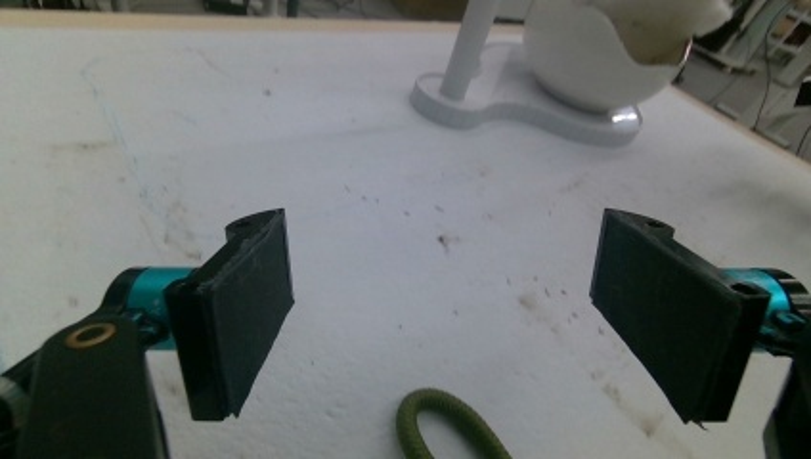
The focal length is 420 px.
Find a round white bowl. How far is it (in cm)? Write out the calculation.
Location: (586, 71)
Endpoints: (524, 35), (664, 86)
Size in pixels = sqrt((664 - 524)**2 + (86 - 35)**2) = 149 px
Physical size ~ 12.0 cm
Depth = focal length * physical size / size in pixels = 420 * 12.0 / 149 = 33.8 cm
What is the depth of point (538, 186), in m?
0.278
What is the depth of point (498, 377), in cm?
16.7
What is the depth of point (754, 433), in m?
0.181
